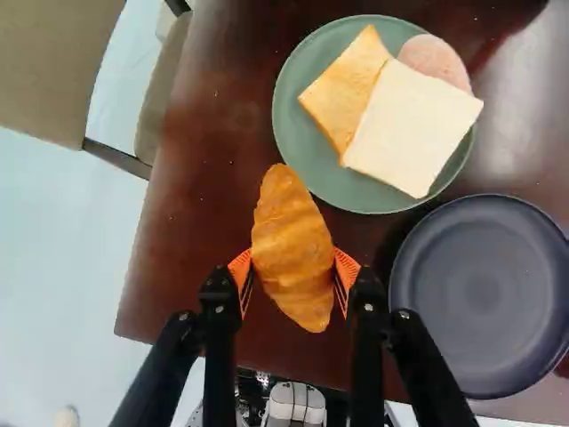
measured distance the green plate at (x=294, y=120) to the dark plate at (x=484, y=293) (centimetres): 33.7
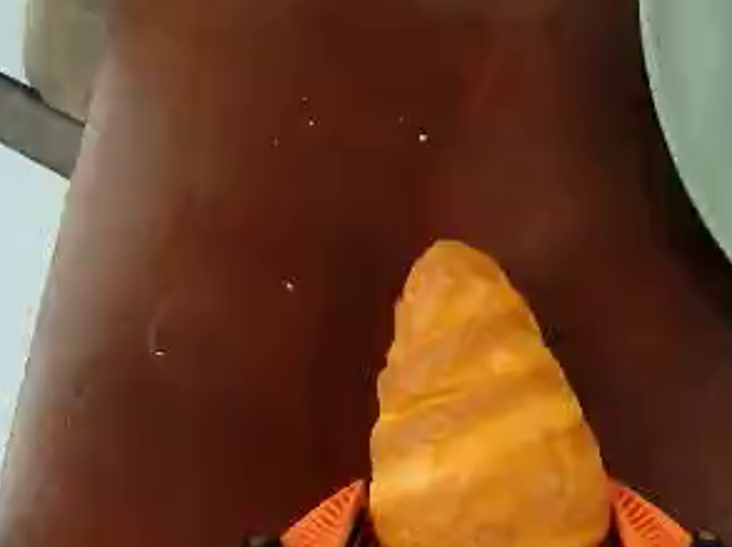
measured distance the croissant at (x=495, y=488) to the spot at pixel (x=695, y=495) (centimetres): 8.0
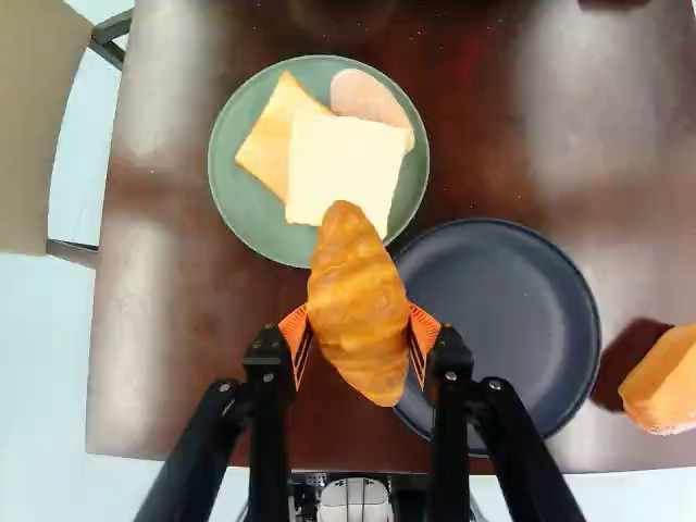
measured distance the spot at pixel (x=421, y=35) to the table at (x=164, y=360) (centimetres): 51.4
